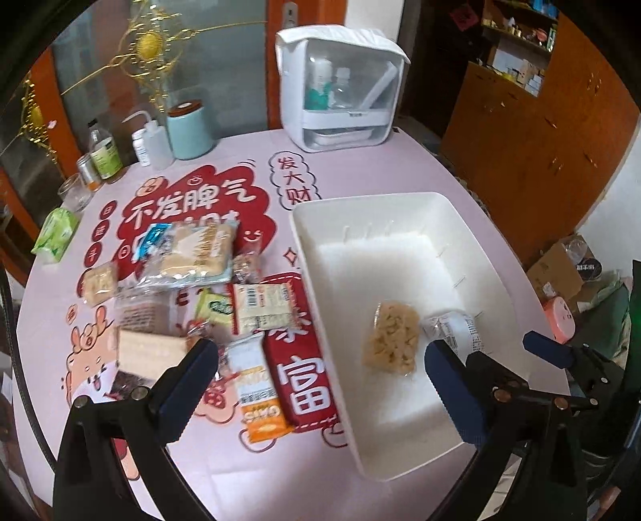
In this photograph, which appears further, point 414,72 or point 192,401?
point 414,72

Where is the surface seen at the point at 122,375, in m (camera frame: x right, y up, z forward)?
(-0.255, -0.134, 0.223)

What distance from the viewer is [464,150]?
1602mm

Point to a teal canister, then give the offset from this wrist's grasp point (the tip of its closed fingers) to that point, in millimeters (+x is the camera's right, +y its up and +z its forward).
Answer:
(188,128), offset (-297, 363, 309)

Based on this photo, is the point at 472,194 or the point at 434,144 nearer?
the point at 472,194

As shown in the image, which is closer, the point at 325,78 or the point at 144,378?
the point at 144,378

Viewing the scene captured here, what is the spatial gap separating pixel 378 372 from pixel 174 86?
760mm

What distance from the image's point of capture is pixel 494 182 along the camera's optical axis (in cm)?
143.6

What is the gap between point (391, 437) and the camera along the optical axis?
229 mm

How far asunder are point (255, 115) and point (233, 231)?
1.480ft

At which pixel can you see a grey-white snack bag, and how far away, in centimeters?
(453, 331), 26.1 centimeters

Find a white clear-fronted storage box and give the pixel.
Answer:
(341, 80)

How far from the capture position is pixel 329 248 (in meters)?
0.37

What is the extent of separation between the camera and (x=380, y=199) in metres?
0.33

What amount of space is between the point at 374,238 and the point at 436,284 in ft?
0.40

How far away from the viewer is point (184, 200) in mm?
422

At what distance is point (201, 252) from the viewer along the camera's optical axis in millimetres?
305

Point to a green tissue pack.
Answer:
(56, 237)

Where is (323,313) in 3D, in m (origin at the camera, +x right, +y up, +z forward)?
(0.007, -0.053, 0.314)

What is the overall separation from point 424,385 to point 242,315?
0.24 meters

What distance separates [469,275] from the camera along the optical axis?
31.3cm

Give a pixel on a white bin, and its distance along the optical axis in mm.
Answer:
[469,237], 301 mm
